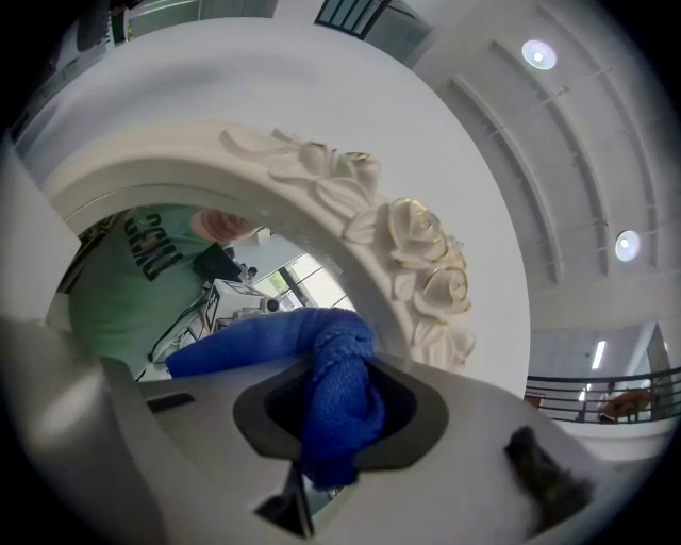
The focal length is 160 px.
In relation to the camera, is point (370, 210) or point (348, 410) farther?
point (370, 210)

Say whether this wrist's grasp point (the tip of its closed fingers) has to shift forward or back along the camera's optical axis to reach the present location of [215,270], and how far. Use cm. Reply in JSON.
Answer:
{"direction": "forward", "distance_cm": 31.1}

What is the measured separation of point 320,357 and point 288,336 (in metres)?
0.027

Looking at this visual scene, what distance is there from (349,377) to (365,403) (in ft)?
0.060

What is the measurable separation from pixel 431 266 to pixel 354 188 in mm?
73

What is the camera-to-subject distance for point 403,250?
10.1cm

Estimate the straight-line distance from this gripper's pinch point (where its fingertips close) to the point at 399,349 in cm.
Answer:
5.2

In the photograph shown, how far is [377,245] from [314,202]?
0.153ft

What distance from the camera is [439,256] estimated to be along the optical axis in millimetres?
104

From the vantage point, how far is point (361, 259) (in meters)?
0.100

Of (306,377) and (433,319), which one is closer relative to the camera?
(306,377)

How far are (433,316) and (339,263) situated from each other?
0.253 ft

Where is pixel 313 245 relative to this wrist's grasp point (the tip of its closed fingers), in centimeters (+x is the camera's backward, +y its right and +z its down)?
(-0.7, -1.4, -7.1)

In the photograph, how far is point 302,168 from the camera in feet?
0.293

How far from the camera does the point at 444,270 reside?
0.342ft

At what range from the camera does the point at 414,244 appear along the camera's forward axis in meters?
0.102

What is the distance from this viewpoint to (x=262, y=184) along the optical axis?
0.087m

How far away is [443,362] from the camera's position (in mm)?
105

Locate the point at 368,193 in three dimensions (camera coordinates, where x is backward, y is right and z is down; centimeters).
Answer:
(-9.8, 1.7, -5.1)

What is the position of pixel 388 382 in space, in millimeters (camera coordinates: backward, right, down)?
(-71, 23, 57)

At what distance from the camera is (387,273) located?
0.102 meters

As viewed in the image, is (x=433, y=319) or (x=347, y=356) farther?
(x=433, y=319)

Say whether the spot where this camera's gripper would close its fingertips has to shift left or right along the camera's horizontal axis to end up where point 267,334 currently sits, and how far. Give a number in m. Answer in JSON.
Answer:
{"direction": "left", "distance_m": 0.042}

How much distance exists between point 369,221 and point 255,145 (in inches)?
3.55

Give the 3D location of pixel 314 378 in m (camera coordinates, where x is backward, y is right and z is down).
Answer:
(-0.078, -0.016, 0.058)
